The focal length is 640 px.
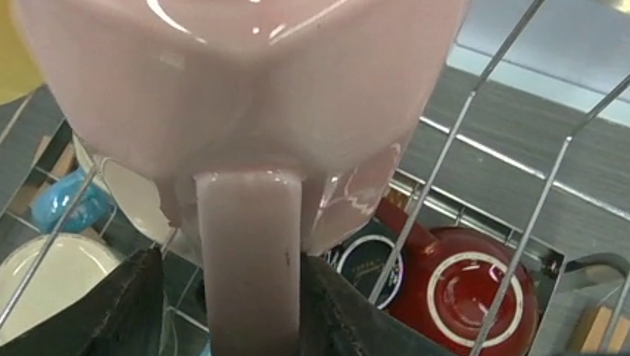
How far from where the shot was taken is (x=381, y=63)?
0.292ft

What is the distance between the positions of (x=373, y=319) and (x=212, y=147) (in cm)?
3.8

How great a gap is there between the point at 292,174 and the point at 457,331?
31.2 centimetres

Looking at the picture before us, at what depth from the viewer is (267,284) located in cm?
10.2

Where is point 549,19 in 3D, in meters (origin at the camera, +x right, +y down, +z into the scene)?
(0.181, -0.124, 0.524)

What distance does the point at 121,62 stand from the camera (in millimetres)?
80

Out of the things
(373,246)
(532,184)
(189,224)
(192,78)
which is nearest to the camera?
(192,78)

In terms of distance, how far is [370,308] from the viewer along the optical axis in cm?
10.8

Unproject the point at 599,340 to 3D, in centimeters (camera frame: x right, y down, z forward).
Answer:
(20.8, 12.1, 49.4)

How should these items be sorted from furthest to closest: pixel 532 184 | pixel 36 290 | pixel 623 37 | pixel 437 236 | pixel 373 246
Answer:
pixel 532 184, pixel 623 37, pixel 437 236, pixel 373 246, pixel 36 290

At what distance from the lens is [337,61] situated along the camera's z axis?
84 mm

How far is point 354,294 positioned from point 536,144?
483 millimetres

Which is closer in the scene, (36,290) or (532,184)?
(36,290)

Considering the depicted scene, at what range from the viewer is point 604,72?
0.562 metres

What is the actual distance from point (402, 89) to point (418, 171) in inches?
17.85

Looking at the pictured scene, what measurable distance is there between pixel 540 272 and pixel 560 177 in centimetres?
12.4

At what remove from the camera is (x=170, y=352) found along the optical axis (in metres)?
0.449

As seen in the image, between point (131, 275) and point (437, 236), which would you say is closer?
point (131, 275)

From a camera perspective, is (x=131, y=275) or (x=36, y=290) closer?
(x=131, y=275)

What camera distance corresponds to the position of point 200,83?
81mm

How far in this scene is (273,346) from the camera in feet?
0.347

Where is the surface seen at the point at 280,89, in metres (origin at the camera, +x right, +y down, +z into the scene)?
(-0.005, -0.012, 0.083)
